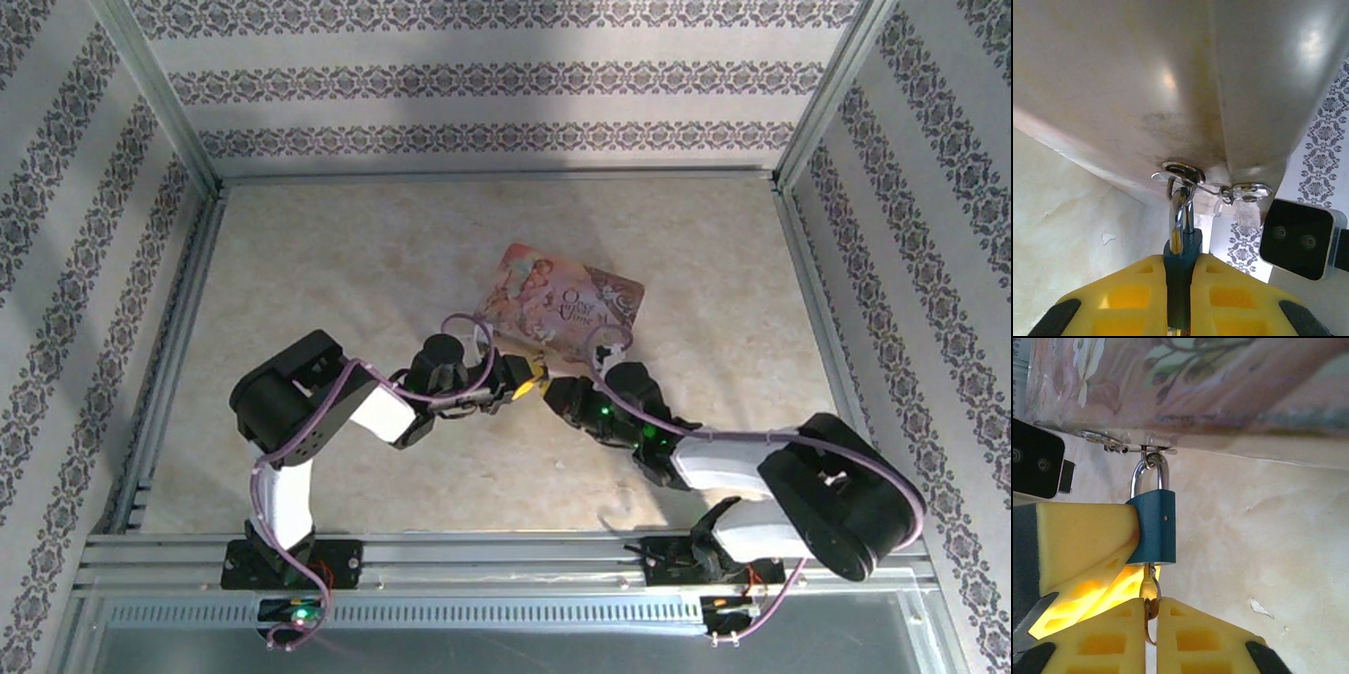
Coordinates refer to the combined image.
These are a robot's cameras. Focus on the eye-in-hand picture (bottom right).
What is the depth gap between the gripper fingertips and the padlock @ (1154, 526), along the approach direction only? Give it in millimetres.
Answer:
14 mm
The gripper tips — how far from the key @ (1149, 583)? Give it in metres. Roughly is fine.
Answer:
0.01 m
